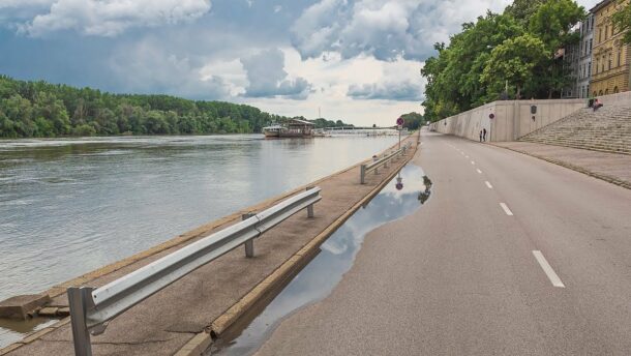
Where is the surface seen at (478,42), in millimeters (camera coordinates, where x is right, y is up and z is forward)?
(21641, 17932, 65750)

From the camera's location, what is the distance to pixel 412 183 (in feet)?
57.3

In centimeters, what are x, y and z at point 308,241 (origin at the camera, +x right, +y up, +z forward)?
(-11, -108, 838)

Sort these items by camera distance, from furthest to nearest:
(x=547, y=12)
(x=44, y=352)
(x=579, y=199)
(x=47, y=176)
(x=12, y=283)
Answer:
(x=547, y=12) → (x=47, y=176) → (x=579, y=199) → (x=12, y=283) → (x=44, y=352)

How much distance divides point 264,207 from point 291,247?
179 inches

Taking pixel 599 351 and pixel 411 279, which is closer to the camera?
pixel 599 351

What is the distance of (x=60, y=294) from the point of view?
19.6 feet

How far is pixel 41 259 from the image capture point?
30.6 ft

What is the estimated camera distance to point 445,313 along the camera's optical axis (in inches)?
203

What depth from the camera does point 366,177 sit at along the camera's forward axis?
19.0m

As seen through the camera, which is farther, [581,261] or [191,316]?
[581,261]

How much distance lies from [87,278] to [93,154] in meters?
43.6

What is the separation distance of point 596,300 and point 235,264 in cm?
452

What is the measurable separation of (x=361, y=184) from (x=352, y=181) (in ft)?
3.88

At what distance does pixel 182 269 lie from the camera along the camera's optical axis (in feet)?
16.8

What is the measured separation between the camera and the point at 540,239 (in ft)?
27.9

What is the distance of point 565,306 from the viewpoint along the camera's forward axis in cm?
531

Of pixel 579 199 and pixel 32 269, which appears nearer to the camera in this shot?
pixel 32 269

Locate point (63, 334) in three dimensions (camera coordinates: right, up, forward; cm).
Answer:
(-236, -147, 463)

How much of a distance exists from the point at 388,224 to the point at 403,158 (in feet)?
64.2

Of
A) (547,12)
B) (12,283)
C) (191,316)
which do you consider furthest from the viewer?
(547,12)

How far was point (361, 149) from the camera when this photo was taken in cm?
6372

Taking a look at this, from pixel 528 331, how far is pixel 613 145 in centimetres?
2908
